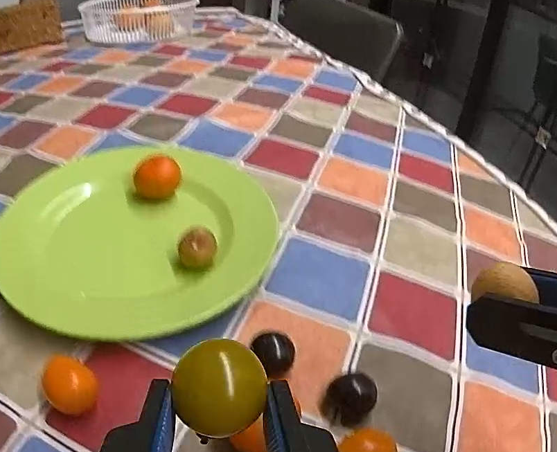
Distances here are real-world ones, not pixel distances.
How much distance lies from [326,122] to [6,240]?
396mm

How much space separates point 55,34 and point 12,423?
2.865ft

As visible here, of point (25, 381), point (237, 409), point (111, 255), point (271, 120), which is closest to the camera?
point (237, 409)

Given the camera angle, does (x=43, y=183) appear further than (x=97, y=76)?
No

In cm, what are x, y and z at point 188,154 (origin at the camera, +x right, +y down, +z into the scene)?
(-8.2, -6.8, 38.8)

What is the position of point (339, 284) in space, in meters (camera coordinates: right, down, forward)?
(0.045, 0.042, 0.309)

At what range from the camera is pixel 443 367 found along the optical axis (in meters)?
0.262

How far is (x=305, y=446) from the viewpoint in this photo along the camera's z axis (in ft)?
0.290

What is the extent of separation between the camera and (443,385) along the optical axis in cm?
25.1

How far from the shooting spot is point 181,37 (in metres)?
0.820

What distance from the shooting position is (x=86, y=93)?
549mm

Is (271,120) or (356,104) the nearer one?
(271,120)

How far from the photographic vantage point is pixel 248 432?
0.183 meters

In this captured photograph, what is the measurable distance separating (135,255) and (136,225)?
3.5 cm

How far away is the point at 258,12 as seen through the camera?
84.64 inches

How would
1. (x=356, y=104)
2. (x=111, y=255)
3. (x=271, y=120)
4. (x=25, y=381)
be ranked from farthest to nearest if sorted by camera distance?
(x=356, y=104) → (x=271, y=120) → (x=111, y=255) → (x=25, y=381)

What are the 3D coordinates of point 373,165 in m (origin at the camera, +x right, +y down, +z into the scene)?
(0.104, -0.067, 0.459)

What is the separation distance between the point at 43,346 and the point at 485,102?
1585mm

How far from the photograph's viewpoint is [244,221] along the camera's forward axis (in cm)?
32.8

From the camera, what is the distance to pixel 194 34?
0.845m

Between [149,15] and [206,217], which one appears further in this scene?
[149,15]

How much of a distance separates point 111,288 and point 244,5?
2.338 m

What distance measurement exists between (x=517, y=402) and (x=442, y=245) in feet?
0.523
